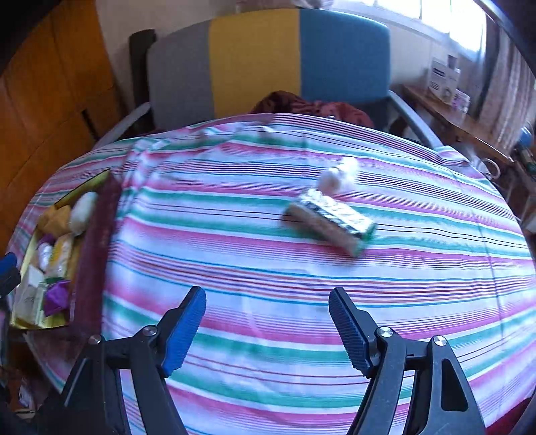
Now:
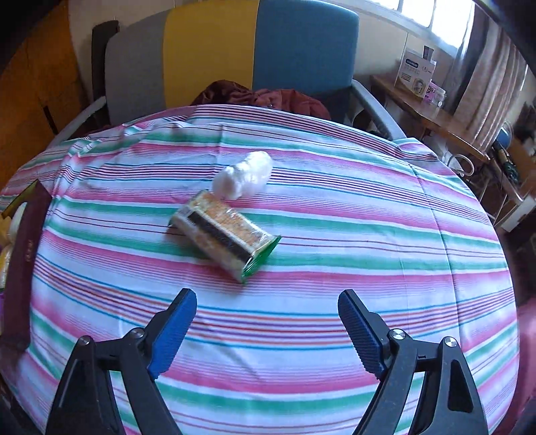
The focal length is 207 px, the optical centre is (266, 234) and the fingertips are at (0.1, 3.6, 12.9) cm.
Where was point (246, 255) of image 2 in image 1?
[357, 236]
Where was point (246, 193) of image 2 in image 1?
[345, 190]
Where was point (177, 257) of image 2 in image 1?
[296, 238]
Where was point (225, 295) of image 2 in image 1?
[344, 267]
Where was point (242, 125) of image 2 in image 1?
[320, 134]
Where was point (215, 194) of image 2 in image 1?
[322, 189]
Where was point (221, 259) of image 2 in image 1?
[339, 239]
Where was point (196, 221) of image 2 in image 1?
[314, 209]
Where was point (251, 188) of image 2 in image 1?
[349, 186]
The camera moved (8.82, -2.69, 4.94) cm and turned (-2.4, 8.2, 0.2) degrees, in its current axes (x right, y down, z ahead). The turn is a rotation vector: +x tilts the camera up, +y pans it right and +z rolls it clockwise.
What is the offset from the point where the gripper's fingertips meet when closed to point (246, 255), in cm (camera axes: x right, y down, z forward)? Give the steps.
In image 1: (357, 236)
Lens distortion: too large to triangulate
Depth ≈ 17.4 cm
Right of the camera = (x - centre x) * depth / focal length = (246 - 266) * 17.4 / 207 = -1.7 cm
Down from the camera = (y - centre y) * depth / focal length = (255 - 234) * 17.4 / 207 = 1.8 cm
From the fingertips = (right, down, depth) - fingertips = (-1.7, 1.8, 17.4) - (0.1, 3.6, 12.9) = (-1.8, -1.8, 4.5) cm
Would the fingertips close on that exact spot? no
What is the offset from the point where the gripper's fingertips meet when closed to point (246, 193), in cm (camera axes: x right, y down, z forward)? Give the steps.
In image 1: (345, 190)
Lens distortion: too large to triangulate
Depth ≈ 21.2 cm
Right of the camera ≈ -2.2 cm
Down from the camera ≈ -4.2 cm
From the fingertips = (right, down, depth) - fingertips = (-2.2, -4.2, 21.2) - (0.1, 3.6, 12.9) = (-2.3, -7.8, 8.3) cm
Would the fingertips close on that exact spot? no
